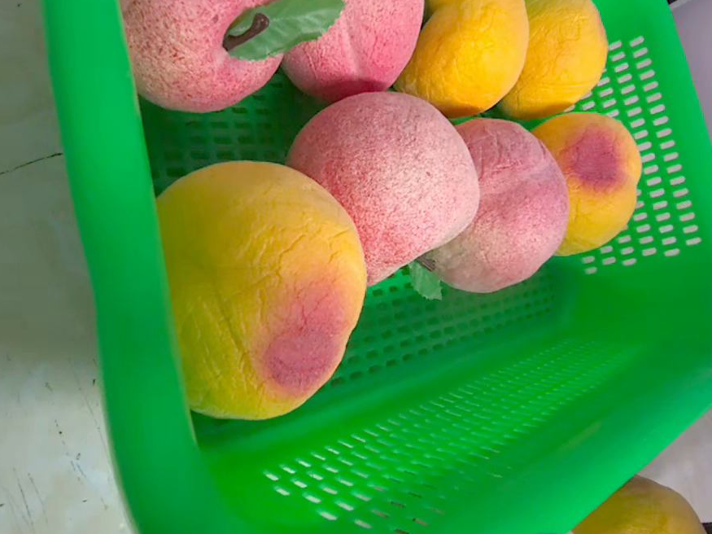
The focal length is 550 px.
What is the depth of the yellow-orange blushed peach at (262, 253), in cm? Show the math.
Actual size ≈ 6.8 cm
Endpoints: (248, 162), (288, 411)
Size in the image = √((288 - 248)² + (411 - 162)²) = 252 px
Distance from the camera = focal length × actual size / size in the image = 550 × 6.8 / 252 = 14.8 cm
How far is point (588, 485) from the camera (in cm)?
19.6
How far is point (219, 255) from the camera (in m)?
0.144
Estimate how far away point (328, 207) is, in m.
0.163
